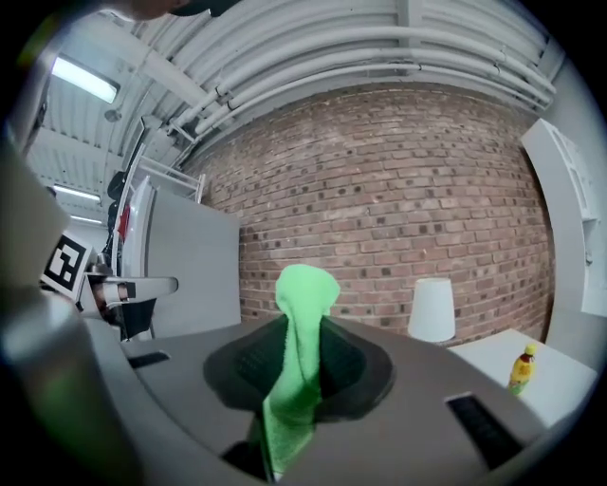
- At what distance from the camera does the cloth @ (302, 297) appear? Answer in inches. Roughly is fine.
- Its depth is about 4 in.
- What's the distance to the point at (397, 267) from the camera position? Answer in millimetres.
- I'd estimate 583 mm.
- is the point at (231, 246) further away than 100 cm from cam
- no
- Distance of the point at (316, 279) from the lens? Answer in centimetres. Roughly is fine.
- Its depth is about 11 cm.
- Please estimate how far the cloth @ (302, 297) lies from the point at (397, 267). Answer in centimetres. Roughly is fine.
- 65 cm
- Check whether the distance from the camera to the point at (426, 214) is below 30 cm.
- no
